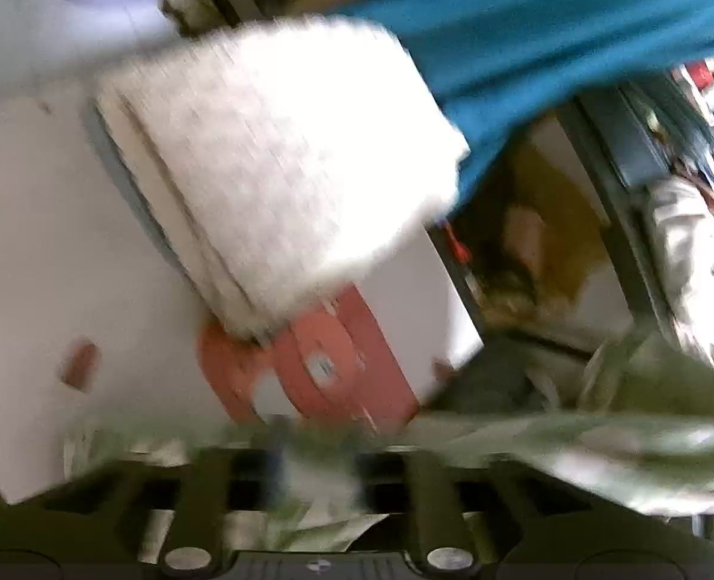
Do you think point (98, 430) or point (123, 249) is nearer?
point (98, 430)

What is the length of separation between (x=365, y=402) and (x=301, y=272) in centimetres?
14.7

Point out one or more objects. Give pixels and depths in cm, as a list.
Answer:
- folded cream fluffy towel (279, 164): 31.6 cm
- white printed tablecloth (14, 284): 23.2 cm

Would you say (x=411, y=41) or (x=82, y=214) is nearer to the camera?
(x=82, y=214)

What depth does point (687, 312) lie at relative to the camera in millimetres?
468

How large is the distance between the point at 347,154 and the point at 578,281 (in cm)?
78.2

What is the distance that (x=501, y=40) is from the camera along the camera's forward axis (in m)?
0.41

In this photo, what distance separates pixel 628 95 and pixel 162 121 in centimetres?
53.7

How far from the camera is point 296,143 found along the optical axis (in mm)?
330

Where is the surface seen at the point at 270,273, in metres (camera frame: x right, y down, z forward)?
(-0.058, -0.012, 0.296)

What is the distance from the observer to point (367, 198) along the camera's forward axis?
0.37 meters

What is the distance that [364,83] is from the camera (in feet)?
1.32

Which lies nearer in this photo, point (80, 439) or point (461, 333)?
point (80, 439)

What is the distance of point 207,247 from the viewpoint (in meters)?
0.29

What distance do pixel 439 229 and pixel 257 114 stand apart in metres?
0.29

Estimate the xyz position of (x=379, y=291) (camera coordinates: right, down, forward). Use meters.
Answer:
(0.022, 0.001, 0.443)

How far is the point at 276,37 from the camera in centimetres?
34.0

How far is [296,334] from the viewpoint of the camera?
14.36 inches
